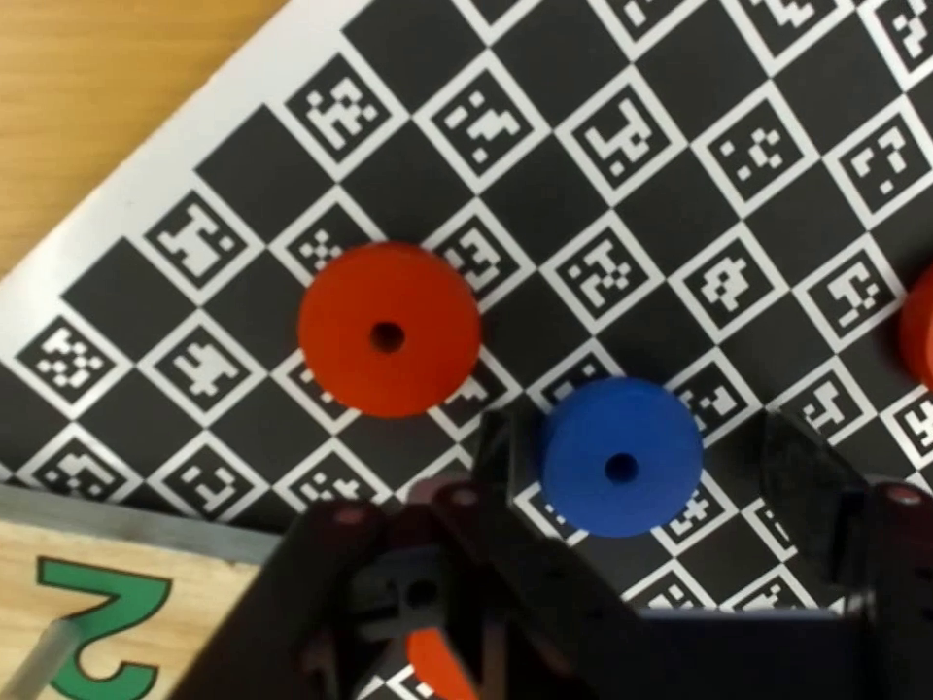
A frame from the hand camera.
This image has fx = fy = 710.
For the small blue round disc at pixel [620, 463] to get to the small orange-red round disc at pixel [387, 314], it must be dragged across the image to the left.
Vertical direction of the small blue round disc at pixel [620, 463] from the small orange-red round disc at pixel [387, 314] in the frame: down
